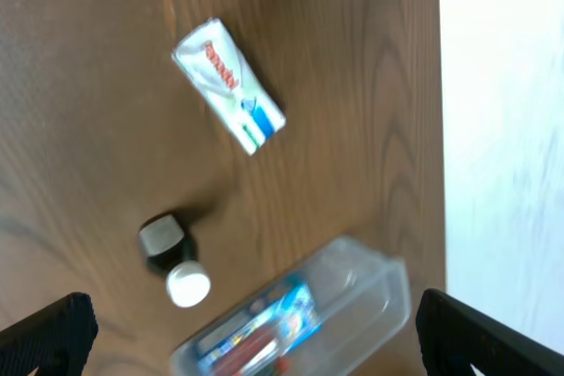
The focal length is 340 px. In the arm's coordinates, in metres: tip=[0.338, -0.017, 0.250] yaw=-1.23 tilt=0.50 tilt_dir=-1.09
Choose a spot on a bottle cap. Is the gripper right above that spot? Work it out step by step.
Bottle cap: pixel (188, 281)
Spot straight below the gripper: (111, 128)
Error right in the image ≈ 0.031 m
Error up in the image ≈ -0.105 m
Image right, in the arm's axes = (cos(yaw), sin(yaw)) = (cos(-1.23), sin(-1.23)) = (0.334, -0.942)
Image up, in the arm's axes = (-sin(yaw), cos(yaw)) = (0.942, 0.334)
Move = error right × image right + error up × image up = 0.031 × (0.334, -0.942) + (-0.105) × (0.942, 0.334) = (-0.089, -0.064) m
Goal = tip + move = (0.338, -0.017) + (-0.089, -0.064) = (0.249, -0.081) m
Length of the move = √((-0.089)² + (-0.064)²) = 0.110 m
Lined up (within 0.02 m)? 0.110 ≥ 0.02, so no
